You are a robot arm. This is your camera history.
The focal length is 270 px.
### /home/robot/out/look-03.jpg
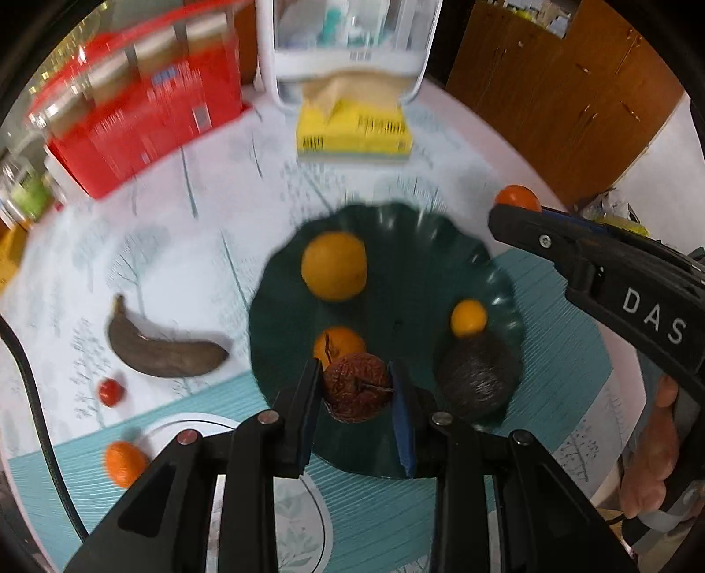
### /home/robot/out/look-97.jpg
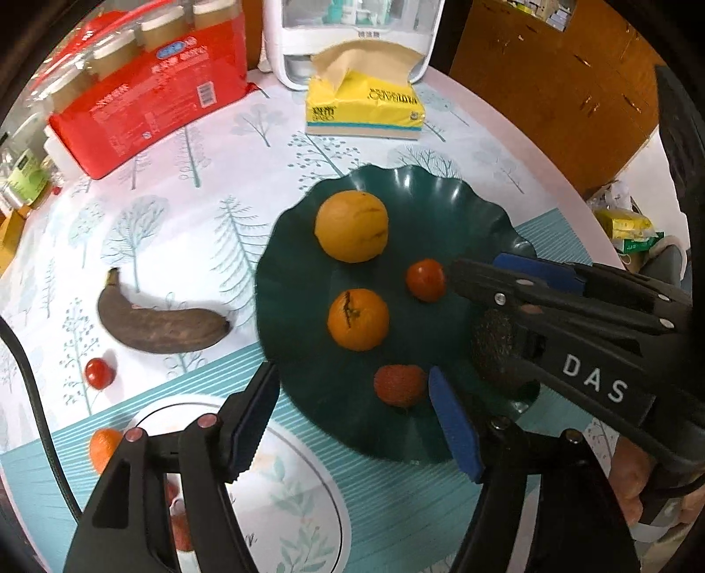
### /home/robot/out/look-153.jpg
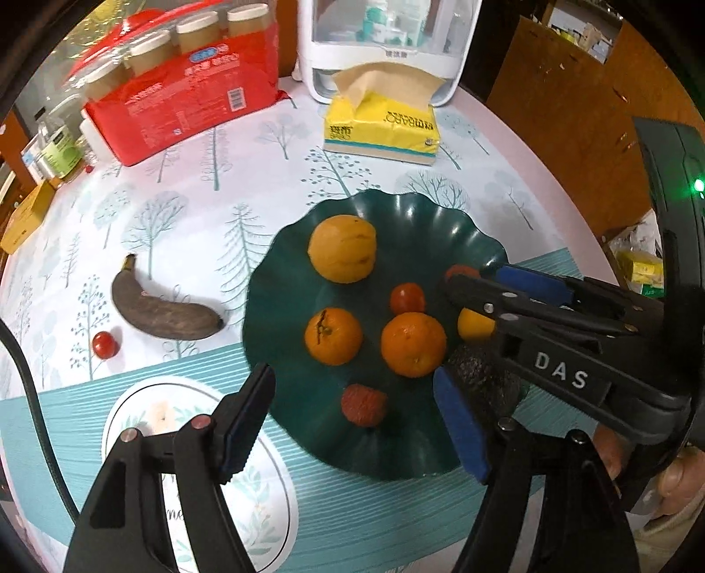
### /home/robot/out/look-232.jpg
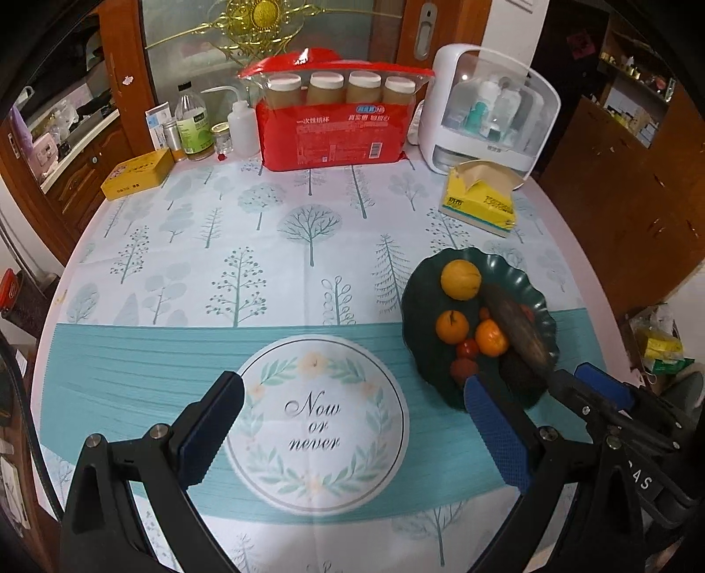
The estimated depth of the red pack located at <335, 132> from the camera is 40 centimetres.
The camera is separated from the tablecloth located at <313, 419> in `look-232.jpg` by 26 centimetres.
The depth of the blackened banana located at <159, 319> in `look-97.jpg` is 15 centimetres.
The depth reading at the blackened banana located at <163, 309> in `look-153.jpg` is 18 centimetres.
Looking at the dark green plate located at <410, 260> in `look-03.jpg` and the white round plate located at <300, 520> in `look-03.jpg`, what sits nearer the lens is the white round plate.
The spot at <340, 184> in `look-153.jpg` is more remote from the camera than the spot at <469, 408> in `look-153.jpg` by 19 centimetres.
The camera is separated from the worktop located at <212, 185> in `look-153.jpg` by 26 centimetres.
